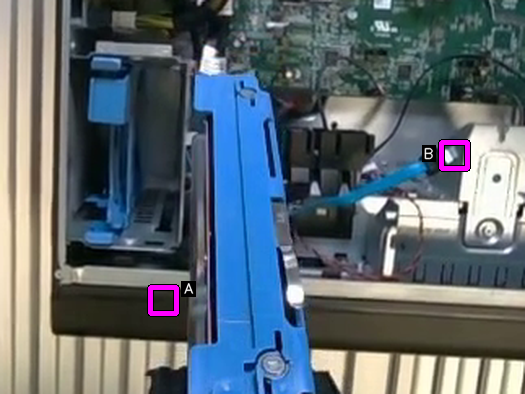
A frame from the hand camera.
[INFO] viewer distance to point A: 15.1 in
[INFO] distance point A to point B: 8.2 in
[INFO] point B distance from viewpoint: 16.8 in
